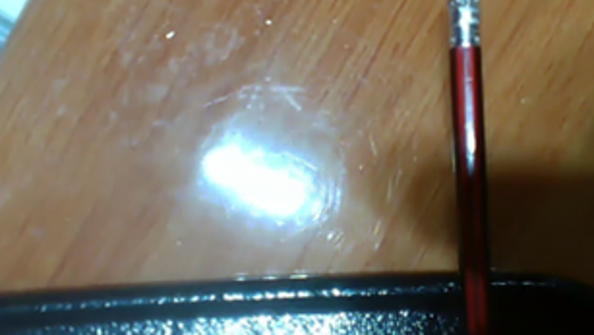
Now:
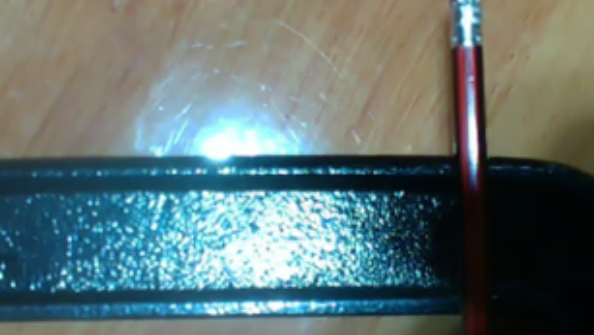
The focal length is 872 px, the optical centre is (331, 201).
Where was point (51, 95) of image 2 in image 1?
[70, 232]
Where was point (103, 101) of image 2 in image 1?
[122, 237]
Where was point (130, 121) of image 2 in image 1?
[149, 254]
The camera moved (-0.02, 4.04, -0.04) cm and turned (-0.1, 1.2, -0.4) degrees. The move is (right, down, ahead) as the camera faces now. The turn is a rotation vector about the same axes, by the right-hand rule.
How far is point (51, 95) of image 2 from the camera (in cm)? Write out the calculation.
Same point in image 1: (70, 232)
Lens distortion: small
With the camera's turn undone = (70, 232) rotated by (0.1, -1.2, 0.4) degrees = (50, 229)
Disparity in y = 229 − 95 = 134 px
Pixels from centre = 229 − 201 = 28 px
Depth = (focal length × move down − pixels from centre × move ahead) ÷ disparity = (872 × 4.04 − 28 × (-0.04)) ÷ 134 = (3522.88 − (-1.12)) ÷ 134 = 3524 ÷ 134 = 26.3 cm
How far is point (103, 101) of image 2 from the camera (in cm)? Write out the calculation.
Same point in image 1: (122, 237)
Lens distortion: small
With the camera's turn undone = (122, 237) rotated by (0.1, -1.2, 0.4) degrees = (102, 234)
Disparity in y = 234 − 101 = 133 px
Pixels from centre = 234 − 201 = 33 px
Depth = (focal length × move down − pixels from centre × move ahead) ÷ disparity = (872 × 4.04 − 33 × (-0.04)) ÷ 133 = (3522.88 − (-1.32)) ÷ 133 = 3524.2 ÷ 133 = 26.5 cm
